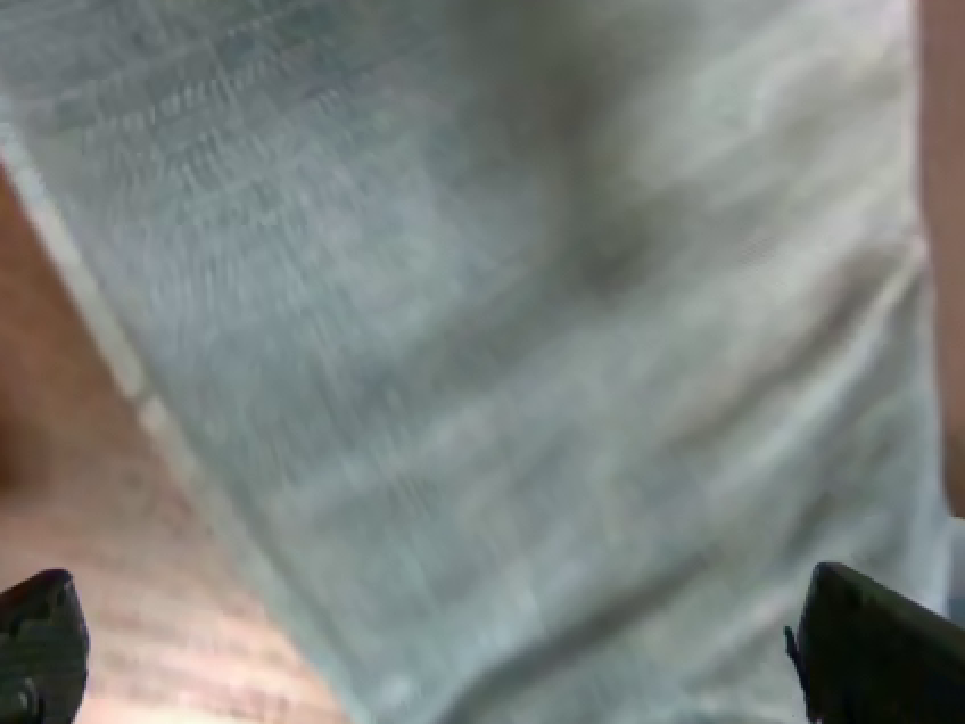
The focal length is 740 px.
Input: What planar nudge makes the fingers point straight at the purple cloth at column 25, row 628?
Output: I can't see the purple cloth here.
